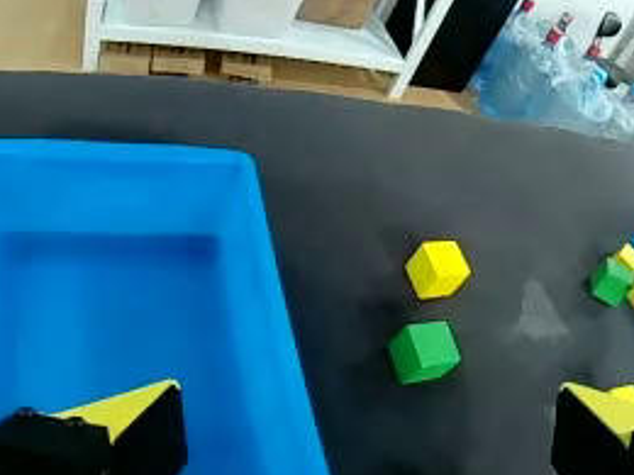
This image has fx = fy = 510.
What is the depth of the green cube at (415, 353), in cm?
31.7
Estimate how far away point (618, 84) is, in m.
1.94
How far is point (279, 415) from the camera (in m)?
0.22
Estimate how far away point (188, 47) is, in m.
1.59
